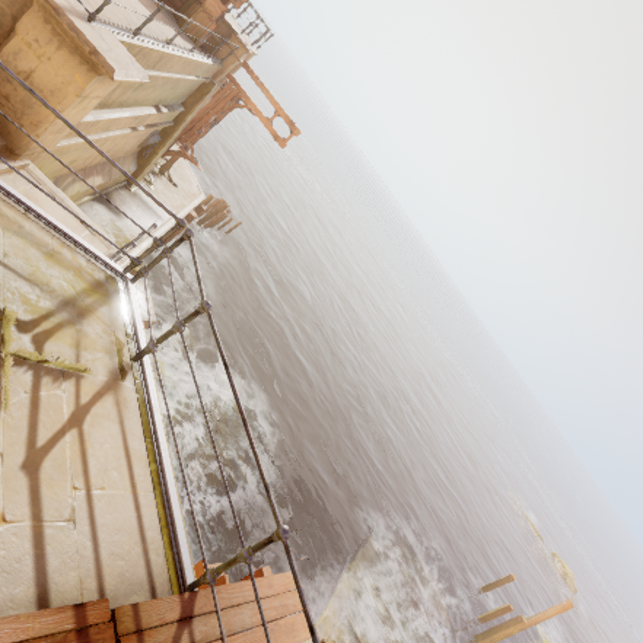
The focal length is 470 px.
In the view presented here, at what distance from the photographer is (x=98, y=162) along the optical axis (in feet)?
50.3

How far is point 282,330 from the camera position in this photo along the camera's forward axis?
30.3 meters

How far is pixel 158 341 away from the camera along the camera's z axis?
4728 mm

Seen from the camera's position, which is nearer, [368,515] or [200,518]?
[200,518]

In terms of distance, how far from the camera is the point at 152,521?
152 inches

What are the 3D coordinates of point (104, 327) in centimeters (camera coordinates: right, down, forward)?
(-213, 6, 479)

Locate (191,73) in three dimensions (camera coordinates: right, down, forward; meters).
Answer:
(-4.06, -7.87, 15.12)

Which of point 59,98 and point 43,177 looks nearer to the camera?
point 59,98

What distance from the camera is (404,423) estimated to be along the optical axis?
40.6 meters

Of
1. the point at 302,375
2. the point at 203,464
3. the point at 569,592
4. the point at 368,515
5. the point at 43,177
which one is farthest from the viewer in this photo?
the point at 569,592

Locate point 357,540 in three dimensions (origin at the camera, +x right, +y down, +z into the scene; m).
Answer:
(1.82, 10.44, 22.26)

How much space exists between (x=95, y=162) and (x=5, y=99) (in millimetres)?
7681

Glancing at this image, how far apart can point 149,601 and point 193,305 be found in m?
20.4

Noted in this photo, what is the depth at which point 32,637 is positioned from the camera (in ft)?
8.74

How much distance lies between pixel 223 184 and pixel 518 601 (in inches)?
1637

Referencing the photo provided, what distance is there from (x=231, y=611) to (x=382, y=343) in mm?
49464

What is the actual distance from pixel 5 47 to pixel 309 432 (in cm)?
2057

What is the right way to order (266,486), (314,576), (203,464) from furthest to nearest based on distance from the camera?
(314,576) > (203,464) > (266,486)

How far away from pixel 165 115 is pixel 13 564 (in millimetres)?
16565

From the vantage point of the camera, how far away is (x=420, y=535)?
28681 millimetres

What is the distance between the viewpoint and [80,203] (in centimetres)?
1567

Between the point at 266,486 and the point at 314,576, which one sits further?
the point at 314,576

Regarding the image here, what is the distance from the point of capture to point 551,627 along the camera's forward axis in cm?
4031
